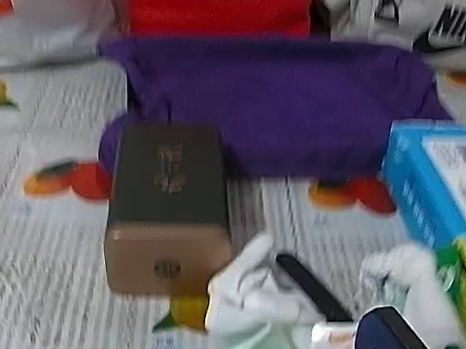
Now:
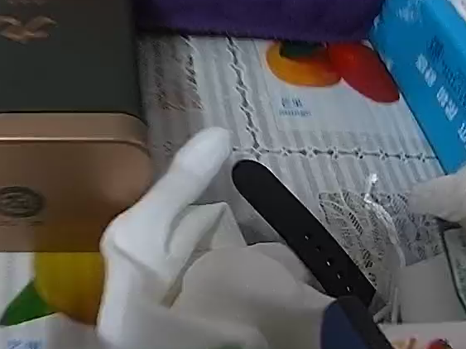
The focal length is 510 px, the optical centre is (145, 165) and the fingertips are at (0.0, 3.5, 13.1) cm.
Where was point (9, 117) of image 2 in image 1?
[163, 227]
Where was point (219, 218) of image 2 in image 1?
[266, 276]
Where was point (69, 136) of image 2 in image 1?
[193, 237]
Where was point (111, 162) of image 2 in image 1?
[213, 249]
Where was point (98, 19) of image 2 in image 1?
[207, 179]
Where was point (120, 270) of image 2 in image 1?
[215, 298]
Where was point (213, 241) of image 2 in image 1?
[262, 286]
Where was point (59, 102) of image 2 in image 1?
[189, 222]
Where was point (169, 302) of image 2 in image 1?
[237, 313]
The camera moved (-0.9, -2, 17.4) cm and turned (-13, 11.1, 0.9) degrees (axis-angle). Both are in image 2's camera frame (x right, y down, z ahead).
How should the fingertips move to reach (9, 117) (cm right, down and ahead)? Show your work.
Same point in image 1: (163, 227)
Lens distortion: too large to triangulate
Depth: about 13.9 cm
Right of the camera = (x - centre x) * depth / focal length = (9 - 145) * 13.9 / 510 = -3.7 cm
Down from the camera = (y - centre y) * depth / focal length = (117 - 165) * 13.9 / 510 = -1.3 cm
Offset = (right, down, depth) - fingertips = (-3.7, -1.3, 13.9) - (0.0, 3.5, 13.1) = (-3.7, -4.8, 0.8) cm
Between the fingers? no
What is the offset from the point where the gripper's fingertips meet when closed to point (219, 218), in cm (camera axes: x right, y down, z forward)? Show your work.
Same point in image 1: (266, 276)
Lens distortion: too large to triangulate
Depth: about 15.9 cm
Right of the camera = (x - centre x) * depth / focal length = (219 - 145) * 15.9 / 510 = 2.3 cm
Down from the camera = (y - centre y) * depth / focal length = (218 - 165) * 15.9 / 510 = 1.7 cm
Offset = (right, down, depth) - fingertips = (2.3, 1.7, 15.9) - (0.0, 3.5, 13.1) = (2.3, -1.8, 2.8) cm
Between the fingers? no
